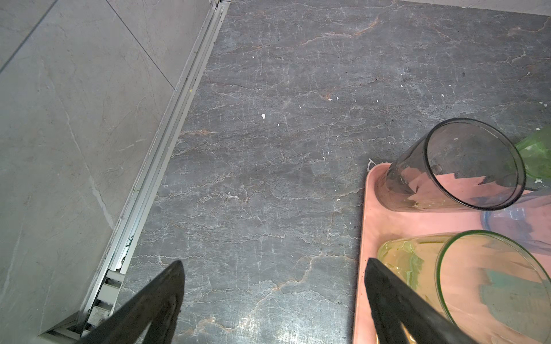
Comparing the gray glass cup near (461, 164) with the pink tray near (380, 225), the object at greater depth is the pink tray.
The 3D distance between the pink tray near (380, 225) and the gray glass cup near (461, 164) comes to 12.4 cm.
